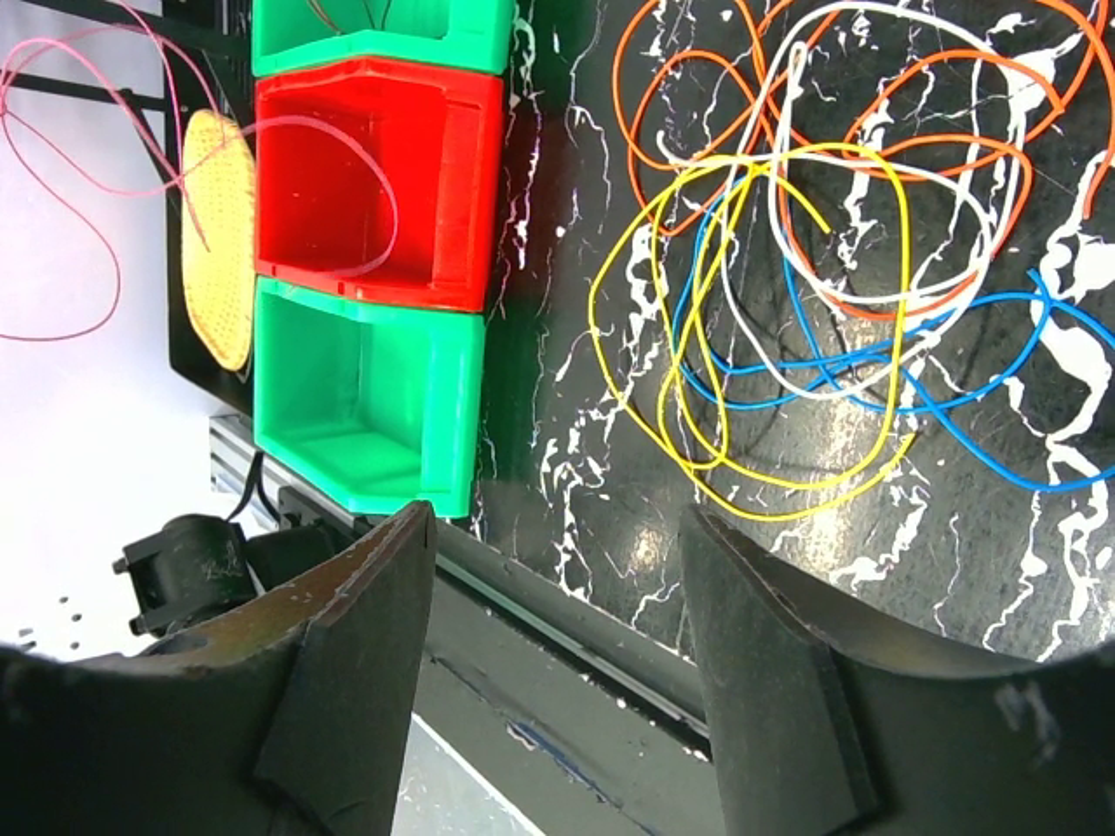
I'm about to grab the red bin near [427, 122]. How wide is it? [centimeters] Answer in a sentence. Side to side, the width of the red bin near [427, 122] is about 11.9 centimeters.
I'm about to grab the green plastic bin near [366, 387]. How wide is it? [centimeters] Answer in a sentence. Side to side, the width of the green plastic bin near [366, 387] is about 12.0 centimeters.
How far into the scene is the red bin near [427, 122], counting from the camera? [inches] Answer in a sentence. Along the camera's viewing axis, the red bin near [427, 122] is 16.6 inches out.
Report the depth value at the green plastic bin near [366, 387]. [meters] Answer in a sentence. From the viewpoint of this photo, the green plastic bin near [366, 387] is 0.517 meters away.
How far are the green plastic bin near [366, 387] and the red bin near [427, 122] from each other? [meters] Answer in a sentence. The Euclidean distance from the green plastic bin near [366, 387] to the red bin near [427, 122] measures 0.197 meters.
